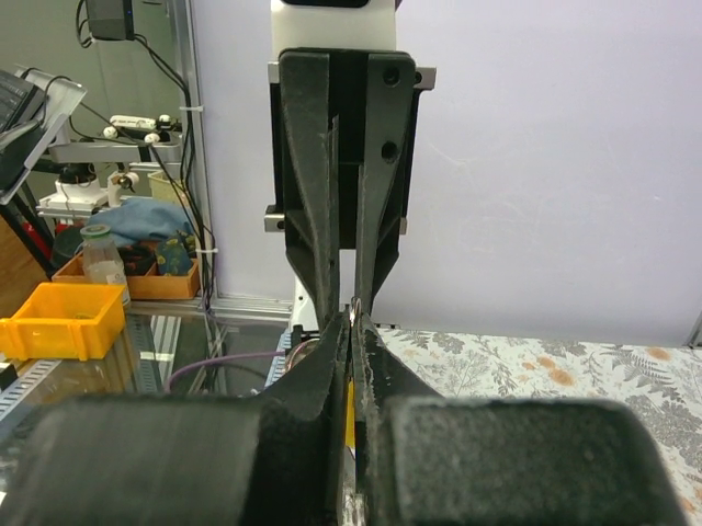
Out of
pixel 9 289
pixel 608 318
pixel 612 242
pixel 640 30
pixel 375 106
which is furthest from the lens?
pixel 9 289

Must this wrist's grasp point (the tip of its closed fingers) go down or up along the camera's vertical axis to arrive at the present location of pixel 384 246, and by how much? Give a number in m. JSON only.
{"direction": "up", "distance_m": 0.030}

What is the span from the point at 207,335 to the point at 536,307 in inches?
25.54

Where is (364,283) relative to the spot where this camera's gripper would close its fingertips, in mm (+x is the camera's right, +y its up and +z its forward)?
(5, 12, 27)

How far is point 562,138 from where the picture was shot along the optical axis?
0.730 m

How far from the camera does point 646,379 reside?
733mm

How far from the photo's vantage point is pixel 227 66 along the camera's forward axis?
69.1cm

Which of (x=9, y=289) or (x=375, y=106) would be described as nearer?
(x=375, y=106)

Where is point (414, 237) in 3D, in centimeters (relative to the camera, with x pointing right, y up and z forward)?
(11.3, 5.9, 82.1)

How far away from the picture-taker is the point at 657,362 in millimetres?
781

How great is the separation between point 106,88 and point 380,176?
2.504 metres

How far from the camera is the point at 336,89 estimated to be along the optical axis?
0.650ft

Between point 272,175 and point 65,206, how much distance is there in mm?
807

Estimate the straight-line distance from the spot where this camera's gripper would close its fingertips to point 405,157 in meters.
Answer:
0.100

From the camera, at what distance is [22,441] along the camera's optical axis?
1.789 ft

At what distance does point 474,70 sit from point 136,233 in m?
0.771

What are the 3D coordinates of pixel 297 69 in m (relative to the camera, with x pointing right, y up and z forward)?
(-0.025, 0.085, 0.184)

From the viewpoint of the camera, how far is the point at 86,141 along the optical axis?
727 millimetres

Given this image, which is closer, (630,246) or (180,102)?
(180,102)

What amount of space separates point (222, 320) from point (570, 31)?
30.46 inches

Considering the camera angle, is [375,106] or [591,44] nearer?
[375,106]

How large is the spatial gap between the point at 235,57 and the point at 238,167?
17.9 cm

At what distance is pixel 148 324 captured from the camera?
79.1cm

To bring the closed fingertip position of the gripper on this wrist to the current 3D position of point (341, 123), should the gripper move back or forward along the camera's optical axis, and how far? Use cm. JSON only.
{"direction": "forward", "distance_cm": 5.7}

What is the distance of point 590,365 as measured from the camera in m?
0.761

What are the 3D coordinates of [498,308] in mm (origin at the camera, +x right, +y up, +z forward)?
(295, -83, 882)

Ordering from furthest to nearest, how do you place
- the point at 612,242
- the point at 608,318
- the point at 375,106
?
1. the point at 608,318
2. the point at 612,242
3. the point at 375,106
